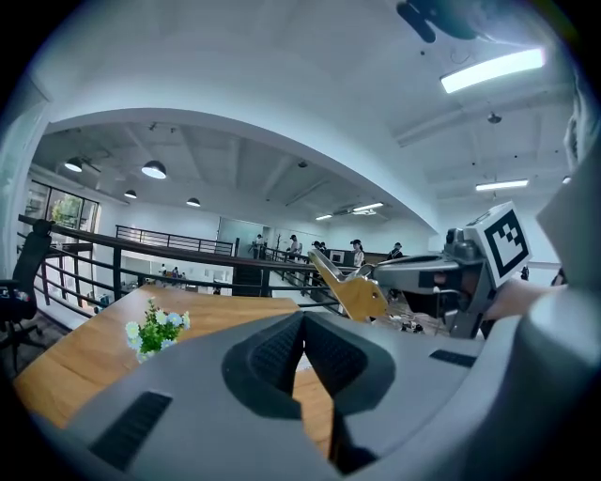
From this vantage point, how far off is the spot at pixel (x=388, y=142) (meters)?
Roughly 1.988m
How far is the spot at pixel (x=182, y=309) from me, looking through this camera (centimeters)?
Roughly 51.4cm
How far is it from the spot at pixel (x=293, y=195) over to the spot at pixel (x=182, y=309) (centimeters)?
Roughly 507.0cm
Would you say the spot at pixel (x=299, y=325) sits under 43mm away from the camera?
No
